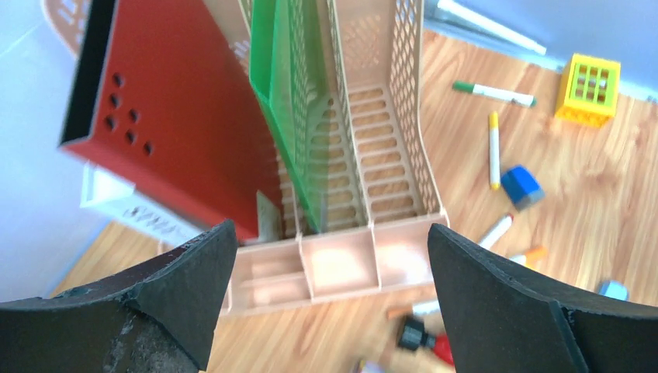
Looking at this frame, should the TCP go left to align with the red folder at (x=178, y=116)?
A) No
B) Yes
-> B
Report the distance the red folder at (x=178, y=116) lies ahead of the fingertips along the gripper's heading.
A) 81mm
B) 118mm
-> B
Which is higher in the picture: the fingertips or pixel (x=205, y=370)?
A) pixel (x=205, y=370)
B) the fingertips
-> B
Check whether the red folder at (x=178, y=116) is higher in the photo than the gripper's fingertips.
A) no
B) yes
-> B
